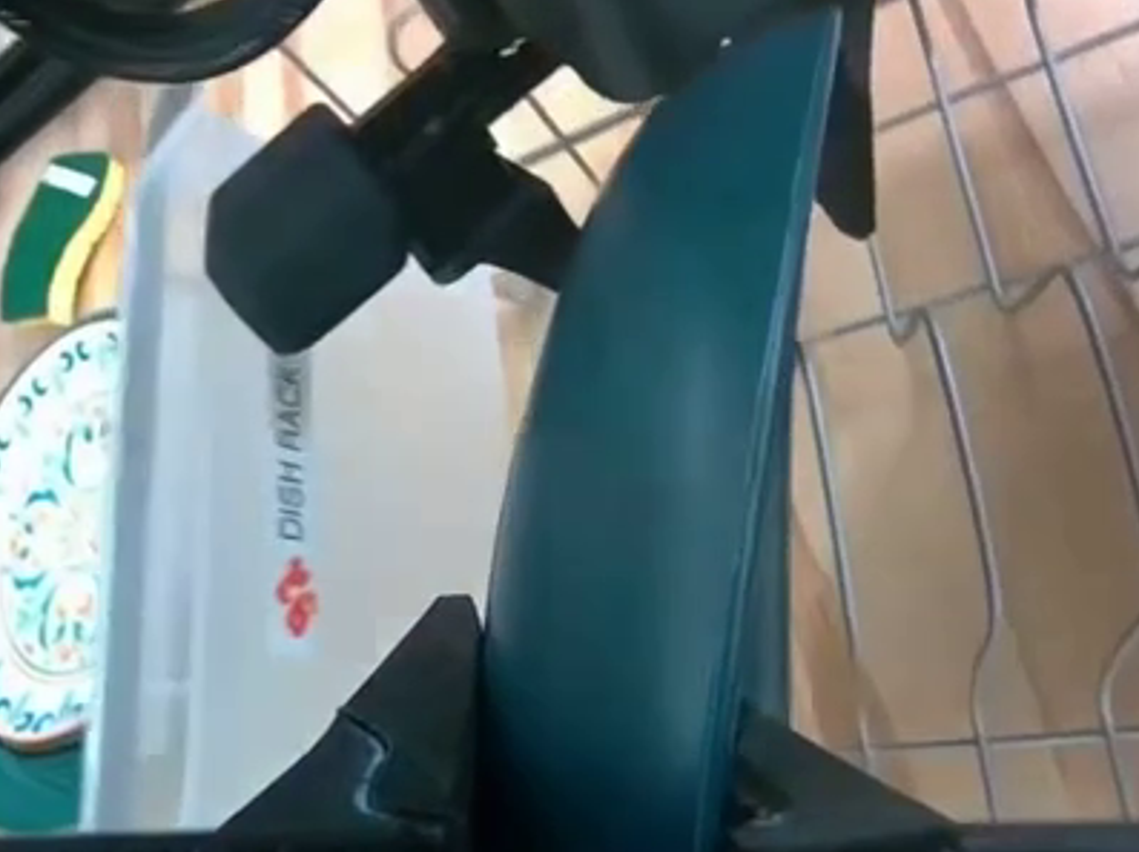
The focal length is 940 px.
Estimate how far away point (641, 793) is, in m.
0.066
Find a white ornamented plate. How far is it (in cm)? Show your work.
Location: (24, 532)
Opposite edges: (9, 746), (38, 357)
Size in pixels = √((38 - 9)² + (746 - 357)²) = 390 px
Physical size ≈ 19.7 cm
Depth = focal length × physical size / size in pixels = 940 × 19.7 / 390 = 47.5 cm
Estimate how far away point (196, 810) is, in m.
0.224
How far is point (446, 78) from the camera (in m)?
0.179
